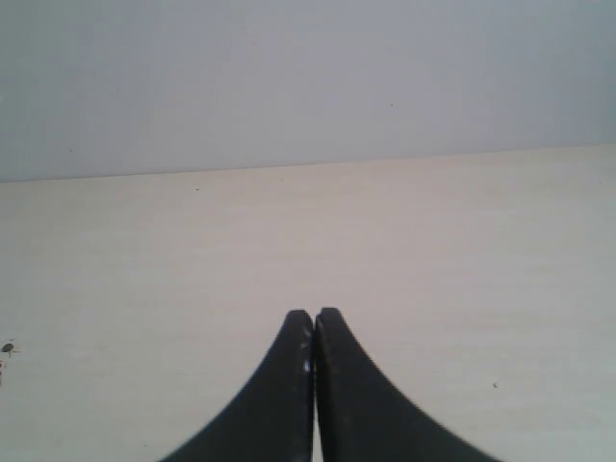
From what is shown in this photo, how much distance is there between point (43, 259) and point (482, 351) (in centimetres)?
44.3

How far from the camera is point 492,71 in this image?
0.620 metres

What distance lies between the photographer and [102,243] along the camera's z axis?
20.93 inches

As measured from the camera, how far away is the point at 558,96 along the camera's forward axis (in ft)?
2.105

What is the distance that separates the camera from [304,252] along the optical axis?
0.498 meters

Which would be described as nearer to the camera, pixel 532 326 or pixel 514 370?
pixel 514 370

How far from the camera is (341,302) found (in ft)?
1.401

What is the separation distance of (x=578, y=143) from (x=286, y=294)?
50.5cm

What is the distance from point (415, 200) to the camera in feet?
1.911

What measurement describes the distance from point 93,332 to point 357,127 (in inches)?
16.49

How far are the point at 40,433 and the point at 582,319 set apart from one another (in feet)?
1.378

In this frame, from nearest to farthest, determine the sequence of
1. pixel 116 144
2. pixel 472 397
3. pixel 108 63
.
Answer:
1. pixel 472 397
2. pixel 108 63
3. pixel 116 144

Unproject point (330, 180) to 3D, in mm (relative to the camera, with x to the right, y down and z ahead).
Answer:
(33, -44, 641)

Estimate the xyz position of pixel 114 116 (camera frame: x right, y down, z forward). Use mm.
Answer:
(-261, -130, 648)

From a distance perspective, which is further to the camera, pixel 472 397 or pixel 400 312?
pixel 400 312

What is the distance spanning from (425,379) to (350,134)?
0.393 metres

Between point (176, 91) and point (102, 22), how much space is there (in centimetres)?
11.5

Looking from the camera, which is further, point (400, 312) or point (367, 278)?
point (367, 278)

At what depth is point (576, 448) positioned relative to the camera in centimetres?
29.9

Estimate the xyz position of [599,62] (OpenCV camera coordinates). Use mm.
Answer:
(377, -194, 616)

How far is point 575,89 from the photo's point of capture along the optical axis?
637mm

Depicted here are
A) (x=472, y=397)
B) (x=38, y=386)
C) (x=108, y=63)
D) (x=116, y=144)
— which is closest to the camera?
(x=472, y=397)

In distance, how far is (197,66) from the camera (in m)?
0.611
